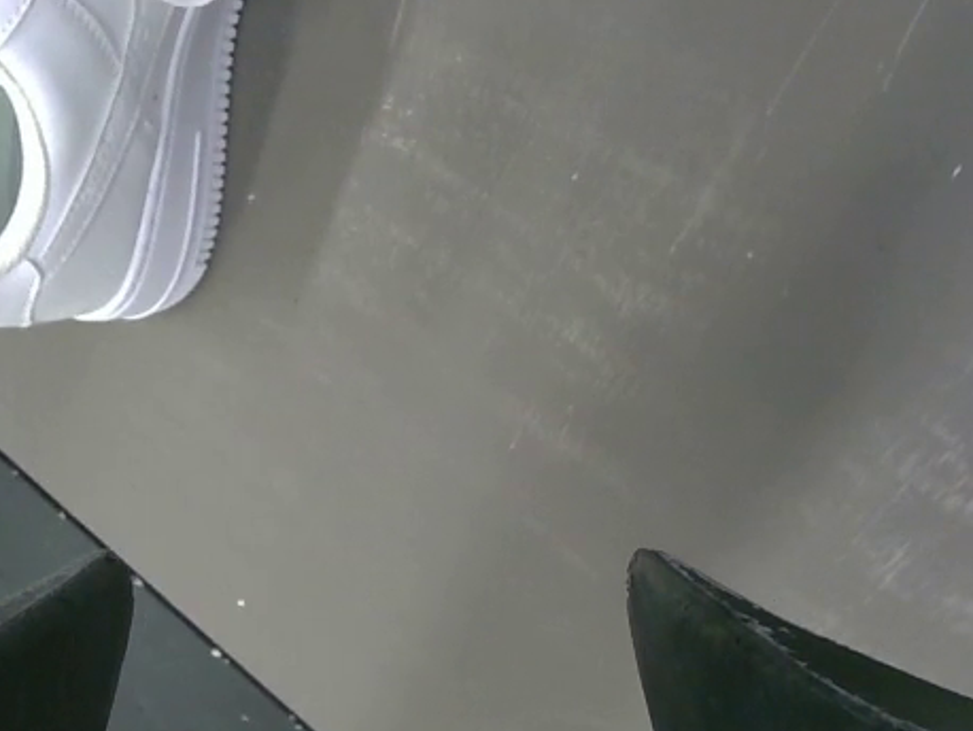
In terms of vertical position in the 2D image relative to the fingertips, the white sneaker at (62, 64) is further up.
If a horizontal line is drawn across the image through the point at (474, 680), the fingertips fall above it.
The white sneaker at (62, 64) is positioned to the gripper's left.
